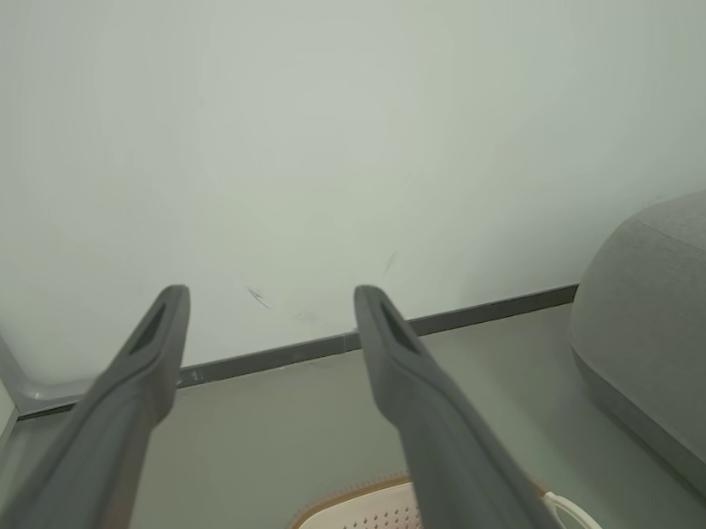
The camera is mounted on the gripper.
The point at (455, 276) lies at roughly 920mm from the camera.
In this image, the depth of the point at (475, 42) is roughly 717mm.
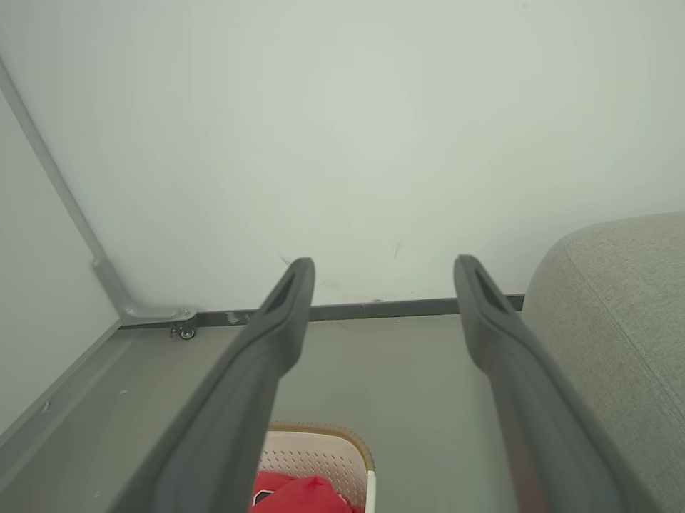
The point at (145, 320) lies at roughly 982mm from the camera.
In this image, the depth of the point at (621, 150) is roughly 604mm.
